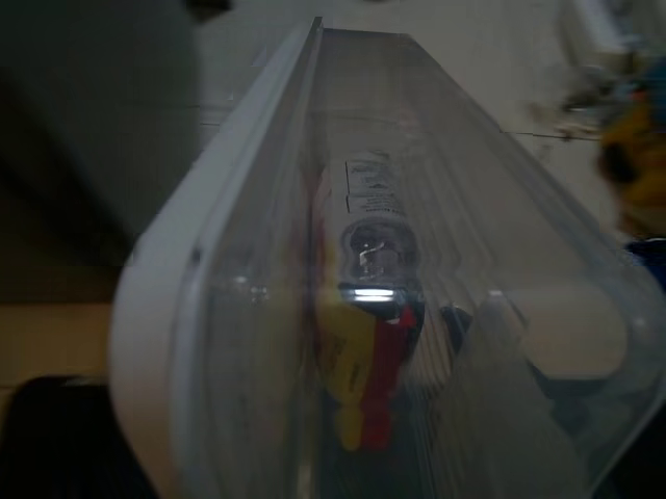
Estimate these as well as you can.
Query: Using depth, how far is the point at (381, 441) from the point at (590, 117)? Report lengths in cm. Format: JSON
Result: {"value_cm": 108.6}
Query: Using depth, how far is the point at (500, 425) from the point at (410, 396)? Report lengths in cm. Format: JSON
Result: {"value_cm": 2.8}
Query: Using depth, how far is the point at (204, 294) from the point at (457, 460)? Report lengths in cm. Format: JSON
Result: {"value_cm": 9.5}
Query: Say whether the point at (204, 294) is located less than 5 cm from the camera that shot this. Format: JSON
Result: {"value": false}
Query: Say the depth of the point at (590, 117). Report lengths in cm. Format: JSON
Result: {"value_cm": 97.0}
